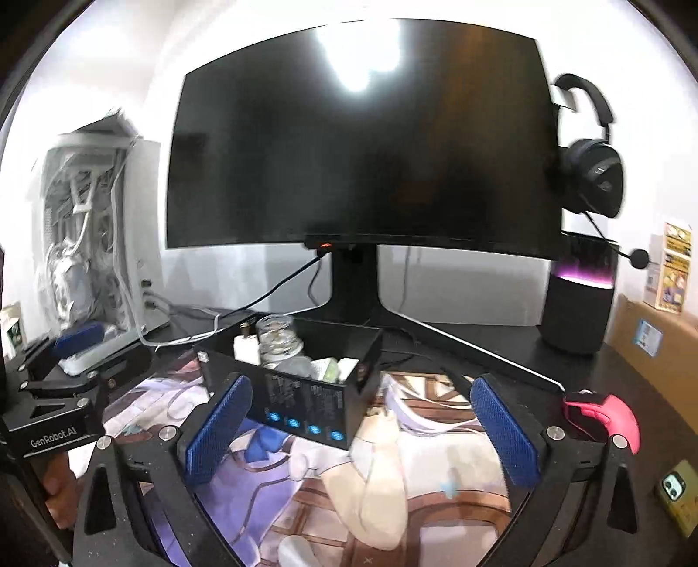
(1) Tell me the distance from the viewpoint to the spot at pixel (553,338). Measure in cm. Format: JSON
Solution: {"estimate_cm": 36.7}
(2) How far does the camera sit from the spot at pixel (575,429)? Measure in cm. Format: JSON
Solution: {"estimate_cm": 19.7}
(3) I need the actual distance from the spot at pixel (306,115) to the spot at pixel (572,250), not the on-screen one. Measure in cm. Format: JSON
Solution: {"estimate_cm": 43.5}
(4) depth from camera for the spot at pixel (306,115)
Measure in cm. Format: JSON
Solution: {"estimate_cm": 27.8}
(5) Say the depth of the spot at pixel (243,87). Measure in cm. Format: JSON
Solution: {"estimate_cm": 27.5}
